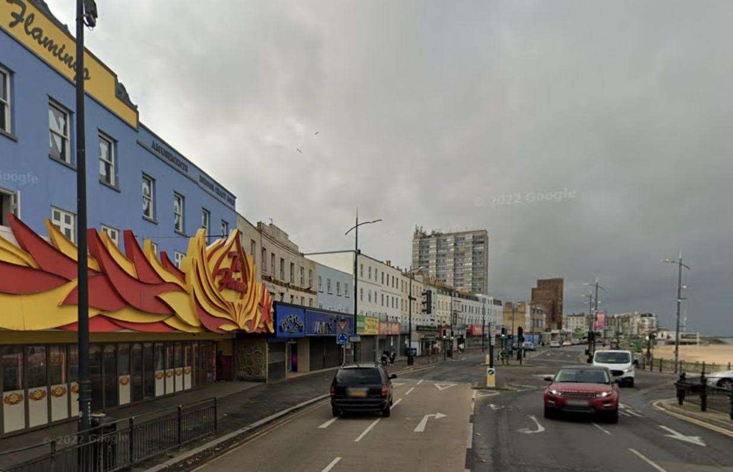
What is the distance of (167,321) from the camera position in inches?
601

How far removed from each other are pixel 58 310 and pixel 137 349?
9.12 meters

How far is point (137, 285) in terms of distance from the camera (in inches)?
537

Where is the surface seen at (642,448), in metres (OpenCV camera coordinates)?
(6.66, 5.13, 12.41)

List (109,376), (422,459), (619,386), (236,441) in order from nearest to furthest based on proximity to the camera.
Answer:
(422,459)
(236,441)
(109,376)
(619,386)

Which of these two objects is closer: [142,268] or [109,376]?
[142,268]

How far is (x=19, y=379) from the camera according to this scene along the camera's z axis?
1341cm

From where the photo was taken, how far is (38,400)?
14055mm

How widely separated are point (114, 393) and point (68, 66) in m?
10.7

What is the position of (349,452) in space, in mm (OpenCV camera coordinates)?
(-383, 4991, 11891)

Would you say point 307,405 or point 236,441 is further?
point 307,405

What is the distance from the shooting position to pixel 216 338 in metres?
26.4

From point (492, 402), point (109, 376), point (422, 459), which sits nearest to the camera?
point (422, 459)

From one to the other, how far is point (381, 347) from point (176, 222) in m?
42.2

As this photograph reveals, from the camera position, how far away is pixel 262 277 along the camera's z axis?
32.0 metres

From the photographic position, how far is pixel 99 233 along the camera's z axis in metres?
12.2

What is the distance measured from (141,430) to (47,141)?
7.78 m

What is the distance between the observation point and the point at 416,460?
11.1 metres

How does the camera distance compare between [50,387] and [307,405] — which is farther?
[307,405]

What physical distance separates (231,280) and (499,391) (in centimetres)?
1502

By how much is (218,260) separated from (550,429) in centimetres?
1267

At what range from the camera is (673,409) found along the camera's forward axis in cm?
1991

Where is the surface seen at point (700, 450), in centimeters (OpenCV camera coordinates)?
(795, 511, 1223)
